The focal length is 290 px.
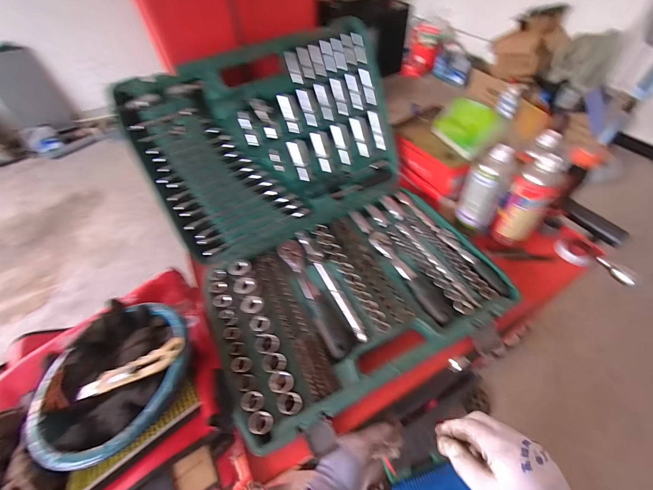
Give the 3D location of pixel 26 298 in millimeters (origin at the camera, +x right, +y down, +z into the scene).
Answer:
(-2049, 361, 1952)

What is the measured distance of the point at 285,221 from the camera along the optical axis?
56.6cm

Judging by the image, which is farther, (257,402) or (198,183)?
(198,183)

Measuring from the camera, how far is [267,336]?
17.47 inches

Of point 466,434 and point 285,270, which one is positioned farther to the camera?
point 285,270

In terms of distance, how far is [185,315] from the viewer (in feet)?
1.689

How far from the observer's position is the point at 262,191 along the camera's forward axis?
0.554 metres

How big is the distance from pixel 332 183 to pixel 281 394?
40.0 centimetres

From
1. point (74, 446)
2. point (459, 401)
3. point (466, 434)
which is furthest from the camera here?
point (459, 401)

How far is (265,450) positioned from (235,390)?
0.276 feet

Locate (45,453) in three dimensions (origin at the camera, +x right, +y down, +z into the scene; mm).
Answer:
(-335, 248, 341)

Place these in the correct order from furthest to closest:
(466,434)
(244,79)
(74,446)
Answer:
(244,79) > (74,446) > (466,434)

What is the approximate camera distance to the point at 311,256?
1.763ft

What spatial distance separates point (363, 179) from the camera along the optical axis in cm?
61.8

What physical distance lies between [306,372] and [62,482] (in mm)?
329

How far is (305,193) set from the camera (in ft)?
1.944

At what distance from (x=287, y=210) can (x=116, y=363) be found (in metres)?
0.369

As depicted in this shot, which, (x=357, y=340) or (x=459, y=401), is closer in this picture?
(x=357, y=340)

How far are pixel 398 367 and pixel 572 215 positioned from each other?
491mm

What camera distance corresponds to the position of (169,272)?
54.7cm

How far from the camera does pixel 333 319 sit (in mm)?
460

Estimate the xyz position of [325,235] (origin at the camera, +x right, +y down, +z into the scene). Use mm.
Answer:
(-3, -20, 563)

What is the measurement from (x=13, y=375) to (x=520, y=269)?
913mm
